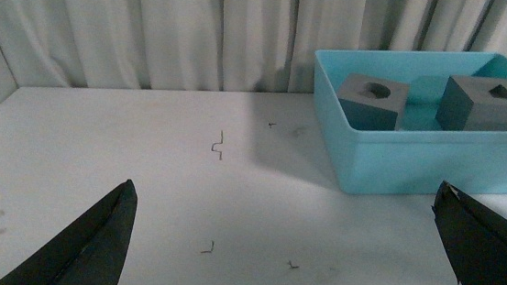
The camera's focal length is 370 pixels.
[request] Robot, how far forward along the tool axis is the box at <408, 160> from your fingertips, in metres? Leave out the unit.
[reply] 0.256
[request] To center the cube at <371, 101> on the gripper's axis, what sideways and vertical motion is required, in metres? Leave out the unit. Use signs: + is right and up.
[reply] [+0.163, -0.168]
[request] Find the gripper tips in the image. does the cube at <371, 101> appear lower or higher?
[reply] higher
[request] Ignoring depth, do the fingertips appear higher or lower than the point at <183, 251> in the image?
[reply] higher
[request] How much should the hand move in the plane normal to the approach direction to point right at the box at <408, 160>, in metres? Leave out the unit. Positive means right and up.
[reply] [+0.181, -0.193]
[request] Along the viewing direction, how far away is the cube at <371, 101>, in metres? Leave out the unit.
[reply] 0.491
